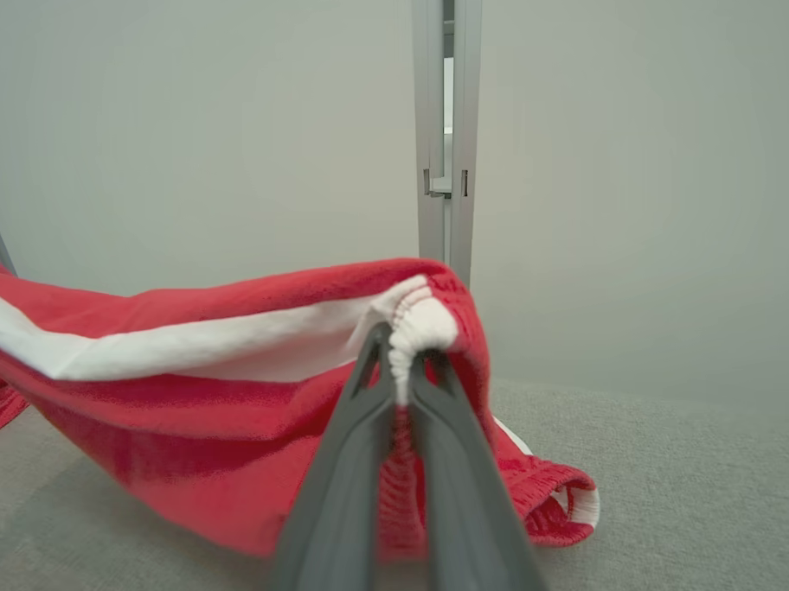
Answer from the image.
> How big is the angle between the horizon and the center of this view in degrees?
21
